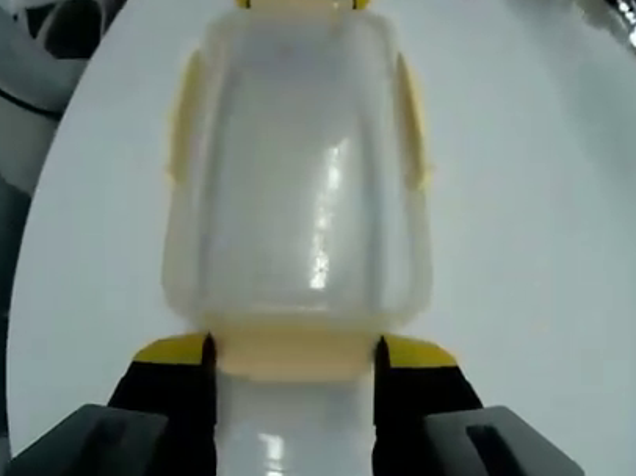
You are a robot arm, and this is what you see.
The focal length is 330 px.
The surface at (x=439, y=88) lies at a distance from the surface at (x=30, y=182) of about 34.9 cm.
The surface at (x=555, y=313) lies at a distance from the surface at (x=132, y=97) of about 36.6 cm.
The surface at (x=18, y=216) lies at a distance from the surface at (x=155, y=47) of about 18.9 cm.
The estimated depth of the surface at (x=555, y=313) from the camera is 20.1 cm.
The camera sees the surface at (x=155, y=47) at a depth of 22.5 cm.
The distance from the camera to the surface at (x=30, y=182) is 19.3 cm.
